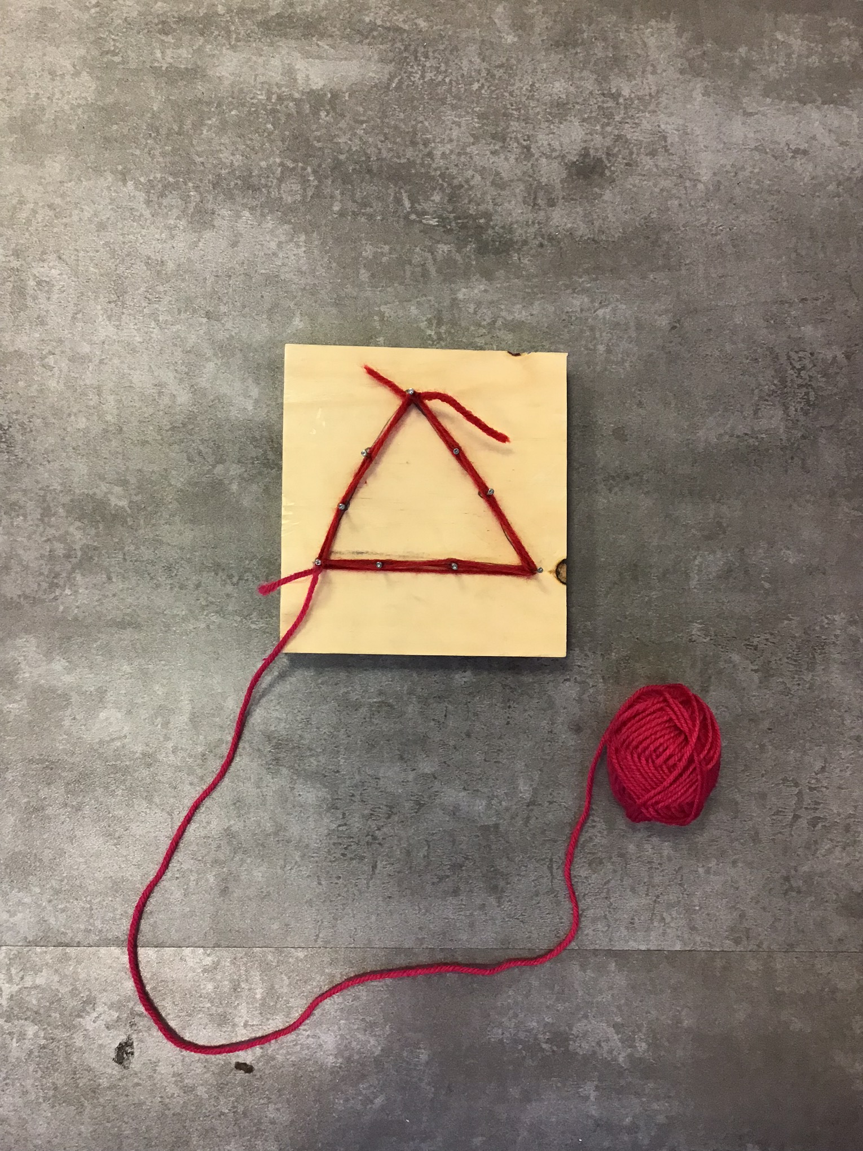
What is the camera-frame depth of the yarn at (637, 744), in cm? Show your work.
Edge pixels: (498, 429), (197, 1054)
Physical size across the view: about 30.7 cm
Size in pixels = sqrt((498 - 197)^2 + (1054 - 429)^2) = 694 px
Focal length: about 1030 px
Depth = focal length * physical size / size in pixels = 1030 * 30.7 / 694 = 45.6 cm
